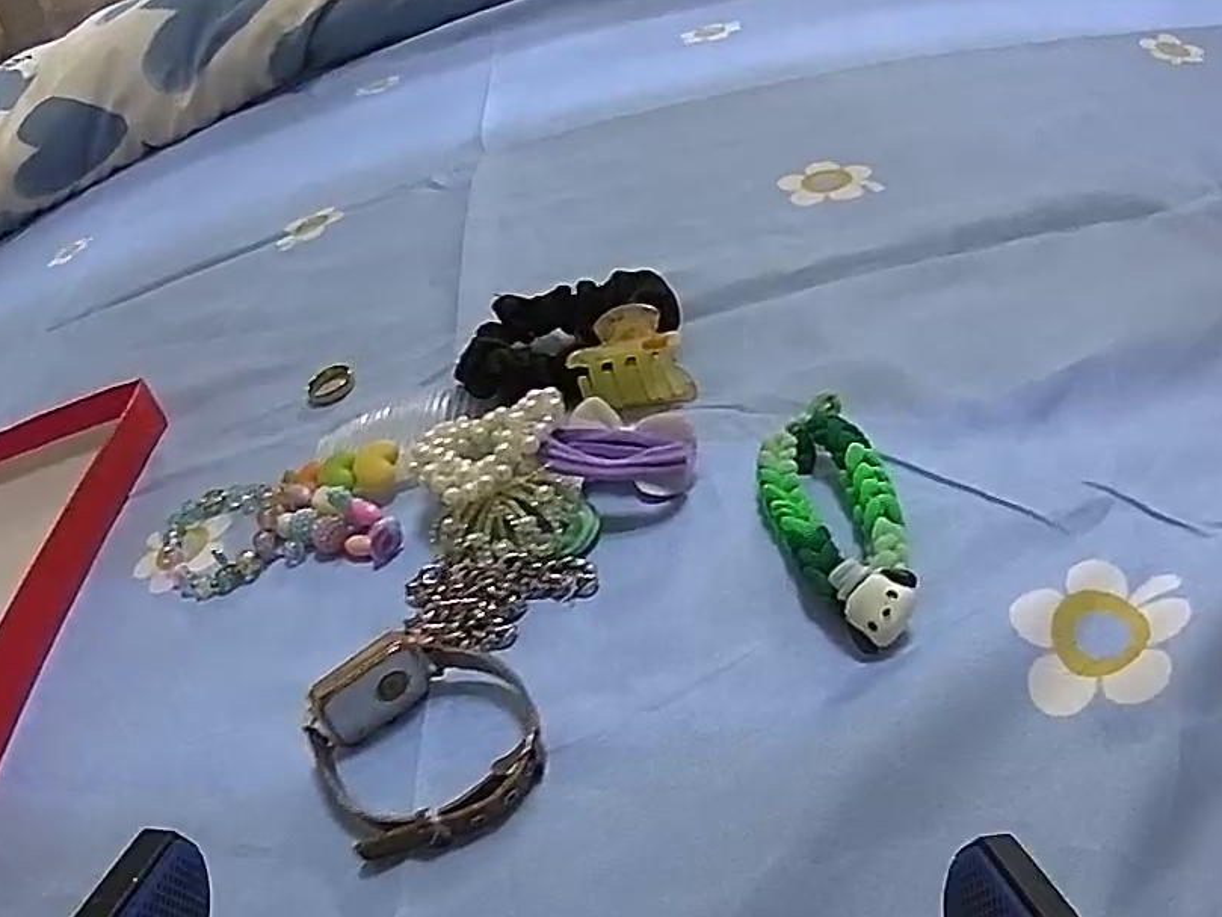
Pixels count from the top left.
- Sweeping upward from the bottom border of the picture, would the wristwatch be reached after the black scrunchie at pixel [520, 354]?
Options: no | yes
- no
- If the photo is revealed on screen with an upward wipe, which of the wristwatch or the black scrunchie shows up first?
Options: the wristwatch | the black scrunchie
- the wristwatch
